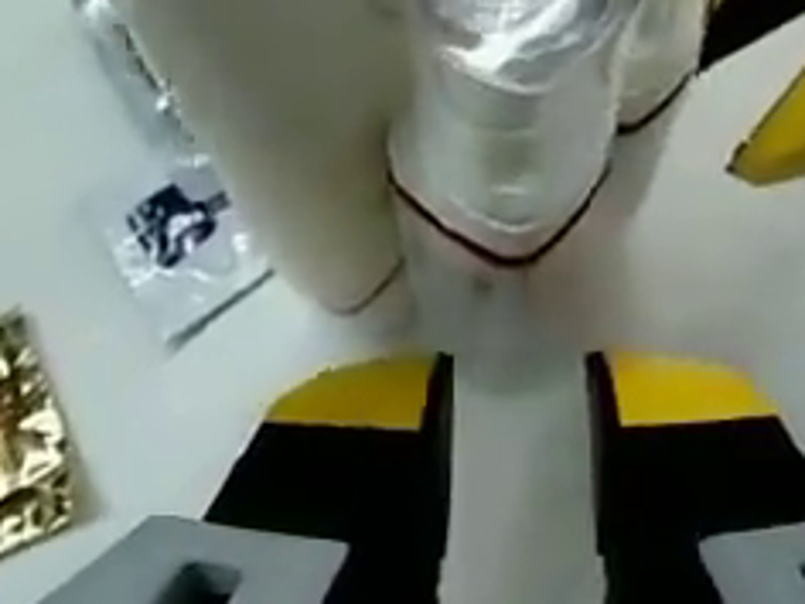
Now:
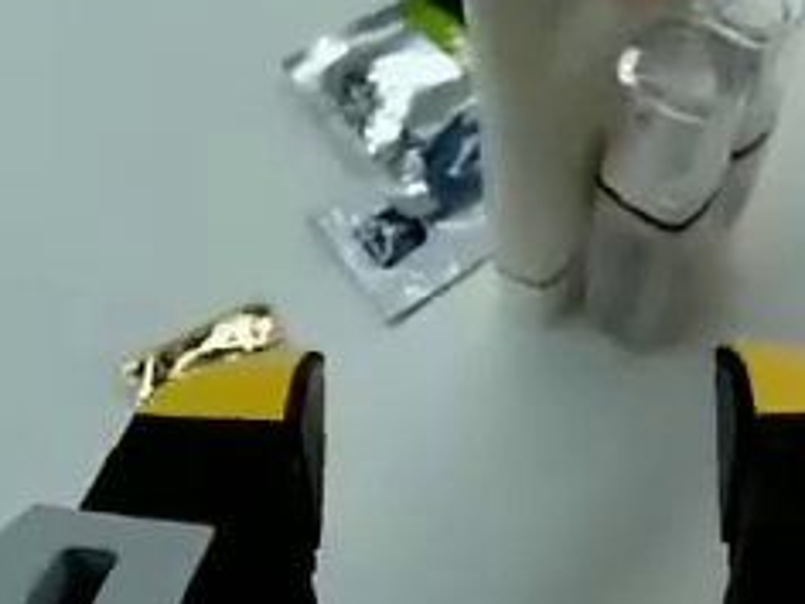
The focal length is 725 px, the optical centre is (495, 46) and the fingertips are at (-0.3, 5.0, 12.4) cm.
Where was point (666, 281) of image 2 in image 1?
[520, 300]
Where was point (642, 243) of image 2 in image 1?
[474, 265]
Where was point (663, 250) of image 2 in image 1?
[505, 276]
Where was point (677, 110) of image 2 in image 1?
[501, 78]
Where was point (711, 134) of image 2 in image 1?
[561, 109]
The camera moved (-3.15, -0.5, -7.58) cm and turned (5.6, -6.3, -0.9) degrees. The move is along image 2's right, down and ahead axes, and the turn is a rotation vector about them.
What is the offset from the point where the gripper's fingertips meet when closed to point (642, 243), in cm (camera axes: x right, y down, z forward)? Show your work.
Same point in image 1: (474, 265)
Lens distortion: small
With the camera's turn undone = (474, 265) rotated by (-5.6, 6.3, 0.9) degrees = (550, 346)
Disparity in y = 346 − 243 = 103 px
Pixels from centre = 346 − 46 = 300 px
Depth = (focal length × move down − pixels from centre × move ahead) / disparity = (725 × (-0.5) − 300 × (-7.58)) / 103 = (-362.5 − (-2274)) / 103 = 1911.5 / 103 = 18.6 cm
Right of the camera ≈ 3.9 cm
Down from the camera ≈ 5.3 cm
Offset = (right, down, depth) − fingertips = (3.9, 5.3, 18.6) − (-0.3, 5.0, 12.4) = (4.2, 0.3, 6.2) cm
Is that point where the fingertips would close? no
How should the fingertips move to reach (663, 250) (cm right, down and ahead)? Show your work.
Same point in image 1: (505, 276)
Lens distortion: small
With the camera's turn undone = (505, 276) rotated by (-5.6, 6.3, 0.9) degrees = (583, 360)
Disparity in y = 360 − 250 = 110 px
Pixels from centre = 360 − 46 = 314 px
Depth = (focal length × move down − pixels from centre × move ahead) / disparity = (725 × (-0.5) − 314 × (-7.58)) / 110 = (-362.5 − (-2380.12)) / 110 = 2017.62 / 110 = 18.3 cm
Right of the camera ≈ 4.5 cm
Down from the camera ≈ 5.4 cm
Offset = (right, down, depth) − fingertips = (4.5, 5.4, 18.3) − (-0.3, 5.0, 12.4) = (4.8, 0.4, 5.9) cm
Is that point where the fingertips would close? no
